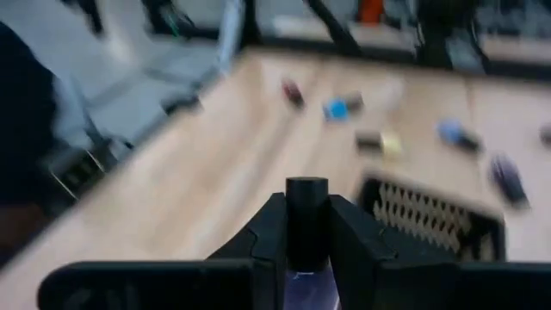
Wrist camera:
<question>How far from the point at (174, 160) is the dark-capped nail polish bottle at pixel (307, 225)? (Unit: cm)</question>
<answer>Around 30.6 centimeters.</answer>
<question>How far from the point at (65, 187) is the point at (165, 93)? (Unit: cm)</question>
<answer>Around 25.6 centimeters.</answer>
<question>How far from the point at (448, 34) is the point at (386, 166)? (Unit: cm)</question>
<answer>Around 29.7 centimeters.</answer>
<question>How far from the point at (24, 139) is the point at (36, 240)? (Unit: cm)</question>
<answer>Around 12.7 centimeters.</answer>
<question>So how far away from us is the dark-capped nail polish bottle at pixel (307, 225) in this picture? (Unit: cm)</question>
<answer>Around 9.6 centimeters.</answer>
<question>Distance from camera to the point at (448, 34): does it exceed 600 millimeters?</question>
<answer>Nope.</answer>
